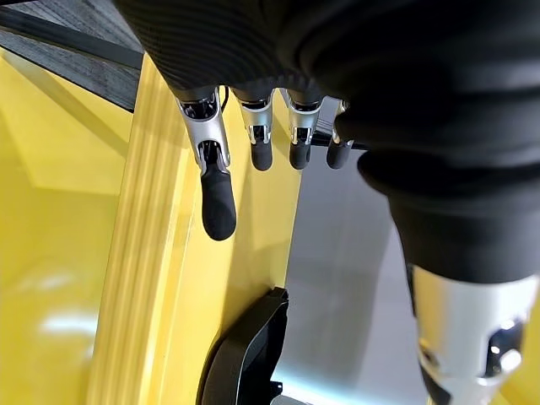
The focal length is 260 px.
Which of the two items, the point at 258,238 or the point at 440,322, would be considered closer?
the point at 440,322

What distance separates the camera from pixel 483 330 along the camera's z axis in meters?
0.060

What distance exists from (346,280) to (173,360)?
675mm

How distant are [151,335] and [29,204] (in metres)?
0.378

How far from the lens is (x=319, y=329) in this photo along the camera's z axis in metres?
0.810

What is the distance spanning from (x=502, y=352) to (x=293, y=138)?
0.489 ft

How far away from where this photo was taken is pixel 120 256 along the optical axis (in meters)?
0.177

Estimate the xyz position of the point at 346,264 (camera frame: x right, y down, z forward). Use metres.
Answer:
(0.212, 0.141, 0.794)

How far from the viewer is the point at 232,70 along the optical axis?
81 mm

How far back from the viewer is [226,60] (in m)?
0.077

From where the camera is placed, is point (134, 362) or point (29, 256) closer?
point (134, 362)

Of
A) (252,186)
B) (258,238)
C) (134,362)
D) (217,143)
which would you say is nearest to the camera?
(217,143)

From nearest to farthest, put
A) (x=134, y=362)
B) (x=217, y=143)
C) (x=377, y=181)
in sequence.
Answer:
(x=377, y=181), (x=217, y=143), (x=134, y=362)

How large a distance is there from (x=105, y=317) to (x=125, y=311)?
0.054 ft

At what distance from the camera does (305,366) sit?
818mm

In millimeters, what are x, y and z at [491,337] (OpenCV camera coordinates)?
(49, 27, 60)

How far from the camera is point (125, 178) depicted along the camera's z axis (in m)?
0.180

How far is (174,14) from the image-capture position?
0.064 meters

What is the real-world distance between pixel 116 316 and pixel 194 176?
10.6 centimetres

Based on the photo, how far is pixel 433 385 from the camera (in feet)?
0.241

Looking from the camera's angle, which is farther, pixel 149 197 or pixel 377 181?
pixel 149 197

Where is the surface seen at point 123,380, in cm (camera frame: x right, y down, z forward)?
(-9.9, 10.6, 17.2)

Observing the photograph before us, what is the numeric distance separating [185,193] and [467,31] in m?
0.166
